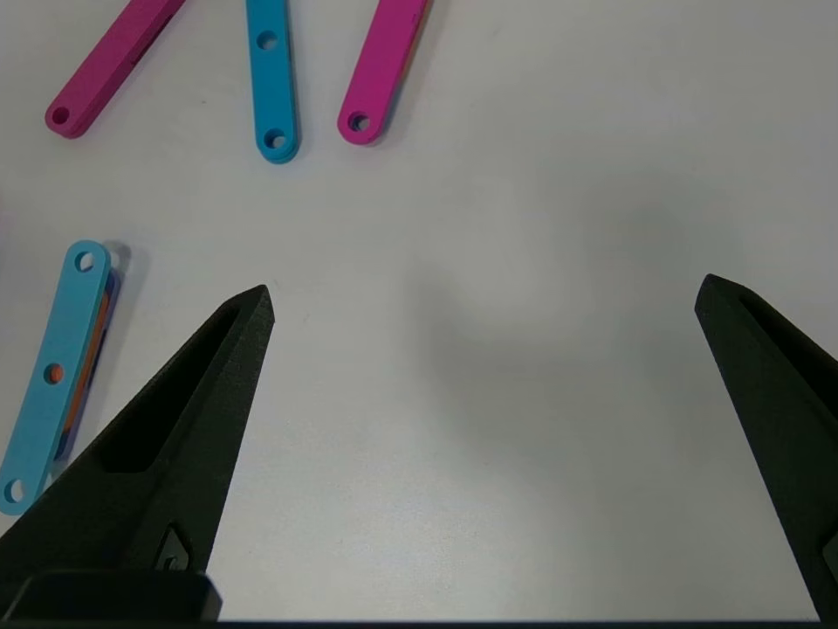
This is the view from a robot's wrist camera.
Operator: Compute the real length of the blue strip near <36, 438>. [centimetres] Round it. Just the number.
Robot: 12
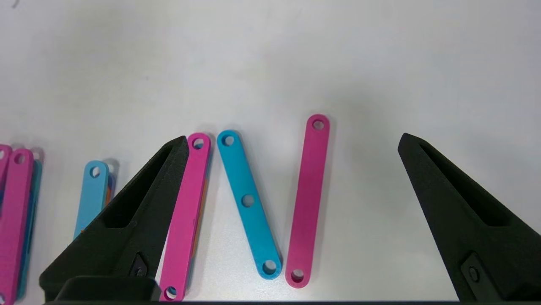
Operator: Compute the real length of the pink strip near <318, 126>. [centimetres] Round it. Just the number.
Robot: 13
